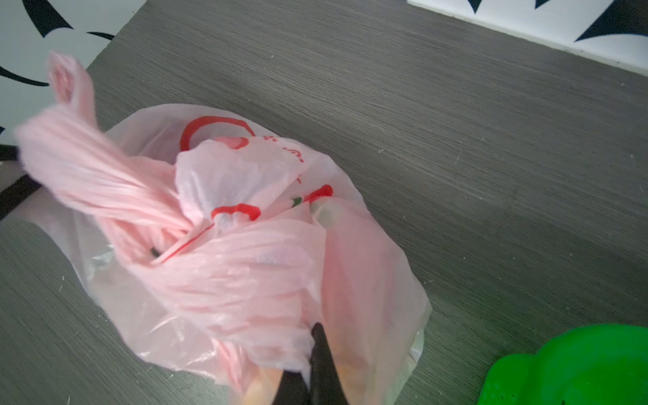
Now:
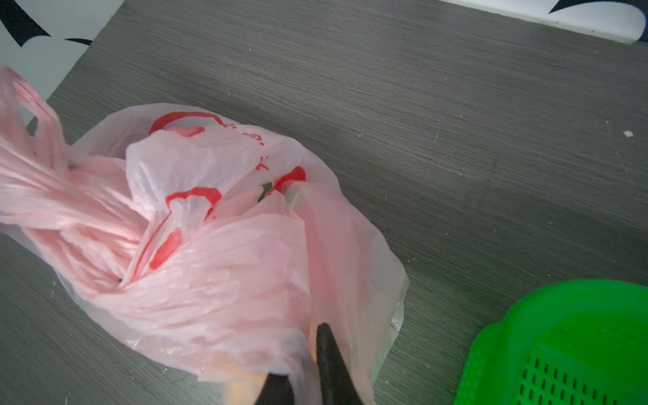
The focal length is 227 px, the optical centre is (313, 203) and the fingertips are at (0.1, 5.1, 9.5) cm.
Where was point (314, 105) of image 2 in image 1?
[334, 117]
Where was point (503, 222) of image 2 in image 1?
[522, 251]
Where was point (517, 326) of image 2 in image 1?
[549, 368]
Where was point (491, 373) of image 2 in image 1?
out of view
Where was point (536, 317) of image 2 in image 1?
[569, 360]
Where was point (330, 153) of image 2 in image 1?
[349, 167]
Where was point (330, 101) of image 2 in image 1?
[351, 114]
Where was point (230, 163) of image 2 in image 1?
[273, 180]
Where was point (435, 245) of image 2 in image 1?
[452, 269]
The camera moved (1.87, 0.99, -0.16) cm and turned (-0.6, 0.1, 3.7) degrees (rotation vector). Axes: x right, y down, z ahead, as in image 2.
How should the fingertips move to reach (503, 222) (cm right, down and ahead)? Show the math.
Same point in image 1: (522, 251)
Lens distortion: small
Corrected for the turn = (522, 251) rotated by (0.6, -0.1, -3.7) degrees = (523, 235)
Parallax in x = 523 - 503 = 20 px
Pixels from centre = 523 - 313 = 210 px
Depth = (focal length * move right - pixels from centre * move ahead) / parallax = (227 * 1.87 - 210 * (-0.16)) / 20 = (424.49 - (-33.6)) / 20 = 458.09 / 20 = 22.9 cm
Right of the camera = (x - centre x) * depth / focal length = (503 - 313) * 22.9 / 227 = 19.2 cm
Down from the camera = (y - centre y) * depth / focal length = (222 - 203) * 22.9 / 227 = 1.9 cm
Offset = (right, down, depth) - fingertips = (19.2, 1.9, 22.9) - (0.1, 5.1, 9.5) = (19.1, -3.2, 13.4) cm
Would closing now pinch that exact spot? no
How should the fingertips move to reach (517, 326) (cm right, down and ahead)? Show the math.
Same point in image 1: (549, 368)
Lens distortion: small
Corrected for the turn = (549, 368) rotated by (0.6, -0.1, -3.7) degrees = (556, 349)
Parallax in x = 556 - 517 = 39 px
Pixels from centre = 556 - 313 = 243 px
Depth = (focal length * move right - pixels from centre * move ahead) / parallax = (227 * 1.87 - 243 * (-0.16)) / 39 = (424.49 - (-38.88)) / 39 = 463.37 / 39 = 11.9 cm
Right of the camera ≈ 10.7 cm
Down from the camera ≈ 6.0 cm
Offset = (right, down, depth) - fingertips = (10.7, 6.0, 11.9) - (0.1, 5.1, 9.5) = (10.6, 0.9, 2.4) cm
Would closing now pinch that exact spot? no
